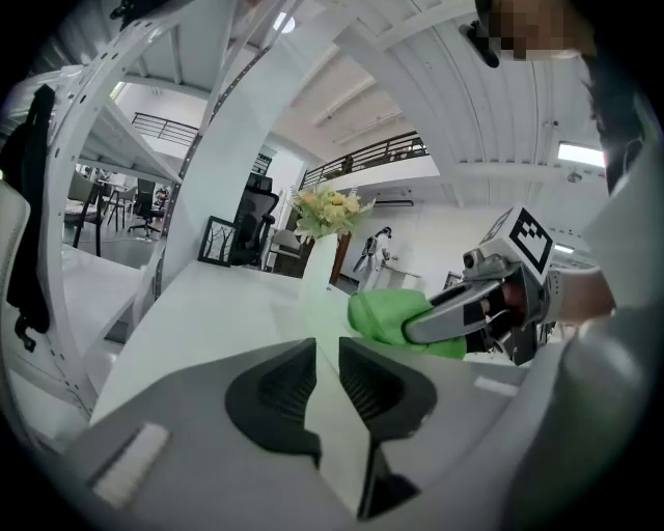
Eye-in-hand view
From the camera's point of view, which is nearer: point 330,325 or point 394,213? Reply in plain English.
Answer:
In the depth comparison of point 330,325 and point 394,213, the closer one is point 330,325.
Tell me the distance from the viewpoint to the cloth seen at 384,316. (in feet) Reply in plain English.
Answer:
In camera coordinates, the cloth seen at 384,316 has a depth of 0.5 ft.
Point 311,139 is how far from the camera in feet? Reply in plain English.
Answer:
The picture puts point 311,139 at a depth of 16.4 ft.
Depth-wise, point 418,271 or point 442,168: which comes first? Reply in plain English.
Answer:
Depth-wise, of point 418,271 and point 442,168, the nearer is point 442,168.
Which sits further from the lens, point 308,232 or point 403,275? Reply in plain English.
Answer:
When point 403,275 and point 308,232 are compared by camera distance, the farther is point 403,275.
If you measured straight from the cloth seen at 384,316 to point 442,168 with a ruler, what would you get in feet? Reply in plain English.
Answer:
A straight line from the cloth seen at 384,316 to point 442,168 would be 9.0 ft long.
